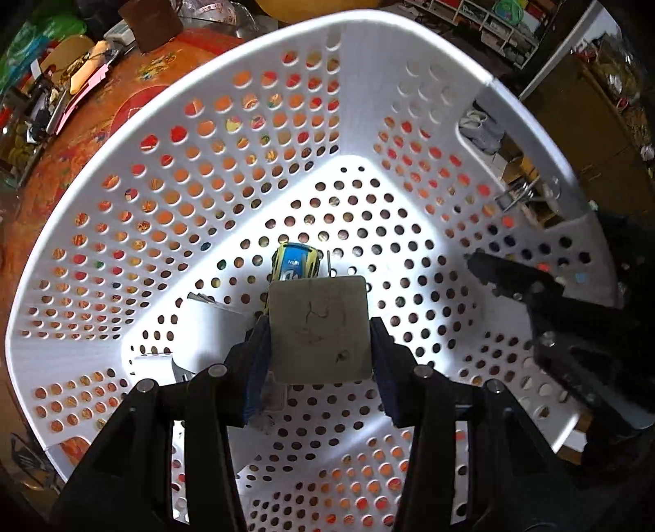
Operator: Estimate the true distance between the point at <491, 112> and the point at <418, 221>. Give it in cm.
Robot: 10.9 centimeters
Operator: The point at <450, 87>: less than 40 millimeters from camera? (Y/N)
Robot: N
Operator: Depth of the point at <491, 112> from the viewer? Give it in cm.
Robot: 7.8 centimeters
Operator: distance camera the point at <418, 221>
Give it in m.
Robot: 0.181 meters
